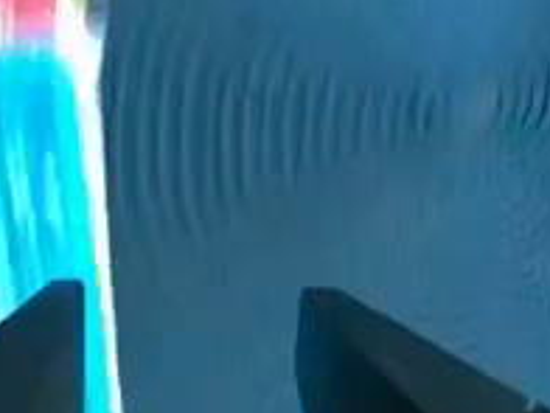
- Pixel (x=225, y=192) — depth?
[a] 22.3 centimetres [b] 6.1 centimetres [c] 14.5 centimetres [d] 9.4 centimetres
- a
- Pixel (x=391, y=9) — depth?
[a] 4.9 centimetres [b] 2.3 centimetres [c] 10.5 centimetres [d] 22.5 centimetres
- d
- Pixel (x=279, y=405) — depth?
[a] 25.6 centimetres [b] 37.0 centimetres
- a
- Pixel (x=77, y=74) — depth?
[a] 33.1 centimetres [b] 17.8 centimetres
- b
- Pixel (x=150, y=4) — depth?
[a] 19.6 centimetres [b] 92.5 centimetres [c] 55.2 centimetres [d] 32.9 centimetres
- a
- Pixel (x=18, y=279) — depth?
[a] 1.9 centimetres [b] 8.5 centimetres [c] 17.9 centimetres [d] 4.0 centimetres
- c
